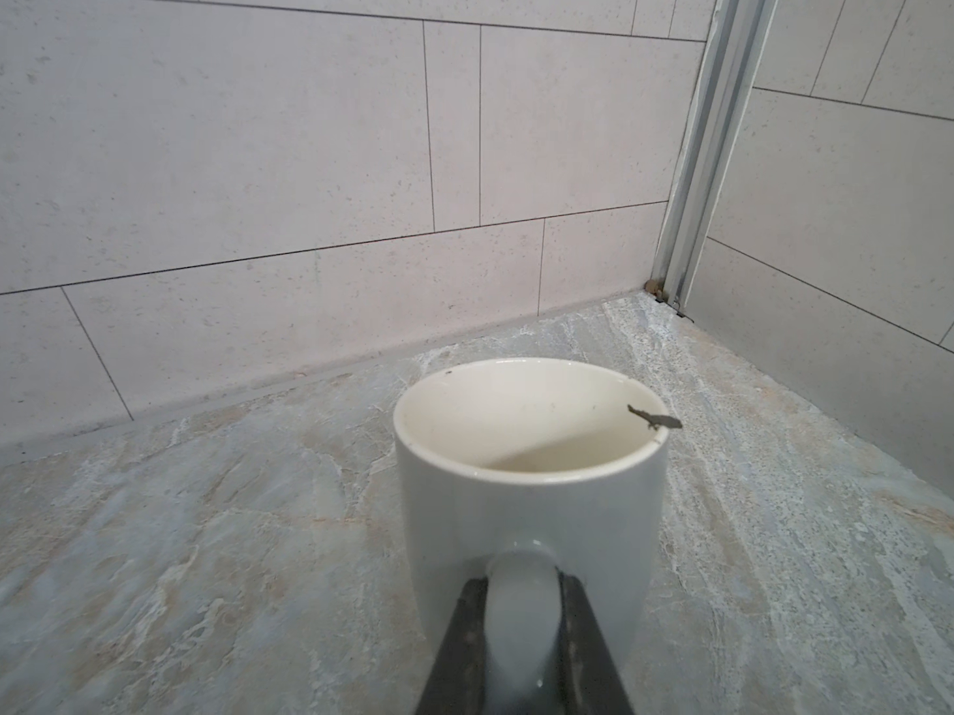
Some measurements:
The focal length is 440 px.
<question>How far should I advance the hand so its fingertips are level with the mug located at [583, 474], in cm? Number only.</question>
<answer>1.2</answer>
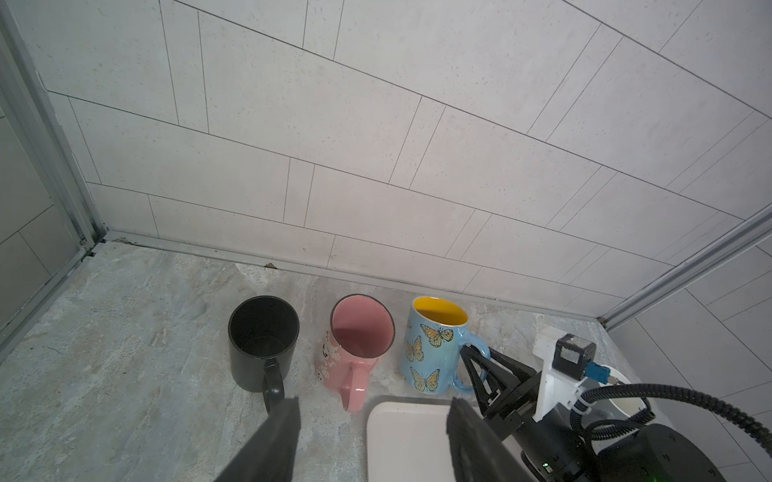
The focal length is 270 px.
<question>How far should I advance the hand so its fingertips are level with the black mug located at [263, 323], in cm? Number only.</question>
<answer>23.5</answer>
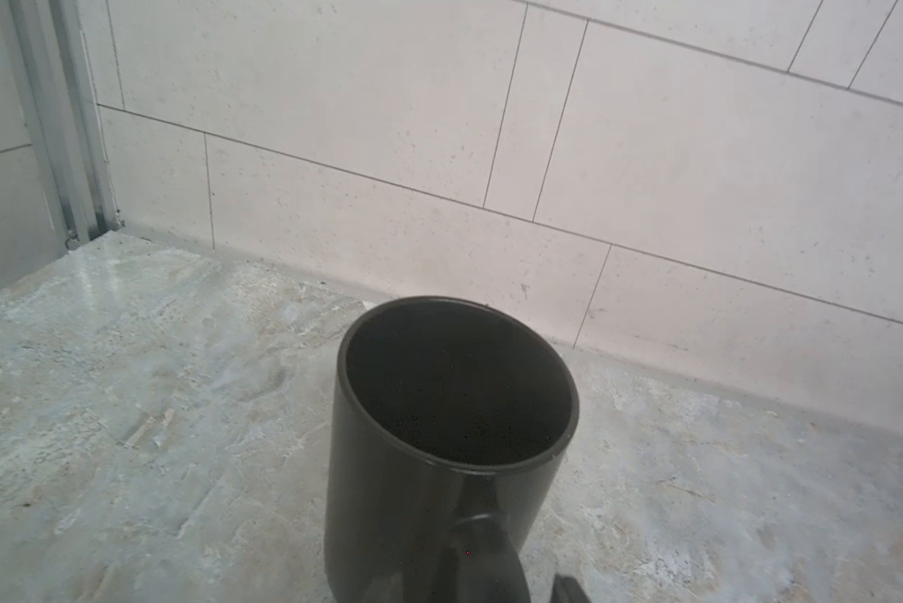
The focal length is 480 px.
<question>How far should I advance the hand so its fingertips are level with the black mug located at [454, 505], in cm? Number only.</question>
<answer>3.8</answer>
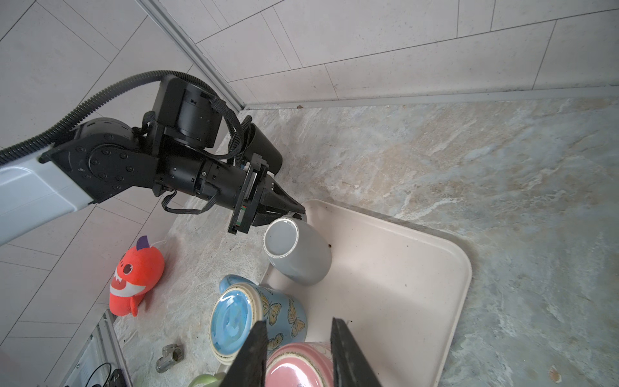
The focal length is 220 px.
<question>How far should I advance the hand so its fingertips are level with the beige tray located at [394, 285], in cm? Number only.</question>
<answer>15.0</answer>
